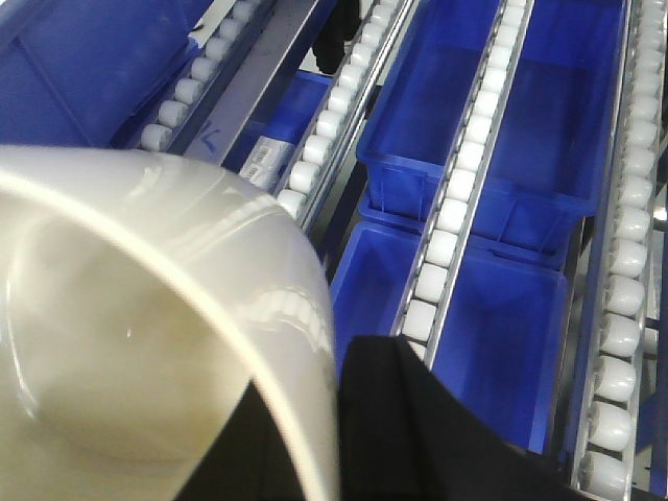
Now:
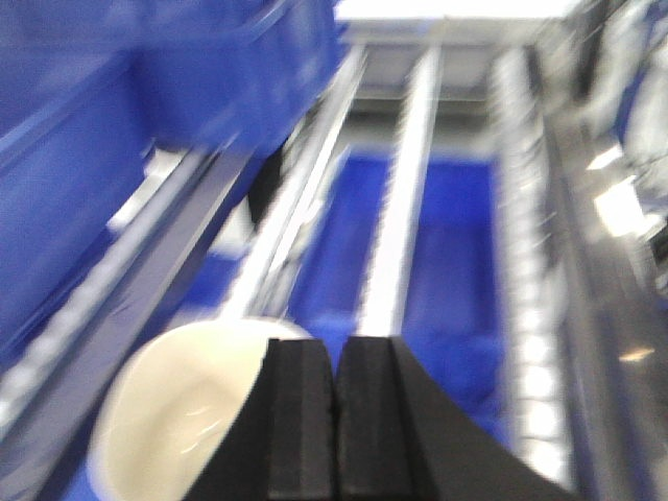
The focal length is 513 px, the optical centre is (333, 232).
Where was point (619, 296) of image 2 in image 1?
out of view
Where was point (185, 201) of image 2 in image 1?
[268, 18]
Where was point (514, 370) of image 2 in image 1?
[610, 242]
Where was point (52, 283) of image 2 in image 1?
[137, 98]
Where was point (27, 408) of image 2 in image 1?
hidden
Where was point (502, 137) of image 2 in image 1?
out of view
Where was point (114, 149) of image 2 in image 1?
out of view
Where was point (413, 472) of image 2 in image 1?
on the gripper
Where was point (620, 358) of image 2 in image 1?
out of view
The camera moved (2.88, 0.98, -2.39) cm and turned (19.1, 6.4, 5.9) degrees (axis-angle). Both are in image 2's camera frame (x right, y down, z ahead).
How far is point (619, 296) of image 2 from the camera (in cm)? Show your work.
Match in image 1: out of view, so can't triangulate
Estimated depth ≈ 46.1 cm
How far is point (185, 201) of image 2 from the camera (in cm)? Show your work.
Match in image 1: (268, 18)
Lens distortion: small
With the camera's turn undone = (268, 18) rotated by (-19.1, -6.4, -5.9) degrees = (203, 208)
Shift in x = 203 - 185 = 18 px
Pixels from centre = 203 - 333 = -130 px
Depth = (focal length · move right - pixels from centre · move ahead) / shift = (513 · 2.88 - (-130) · (-2.39)) / 18 = (1477.44 - 310.7) / 18 = 1166.74 / 18 = 64.8 cm
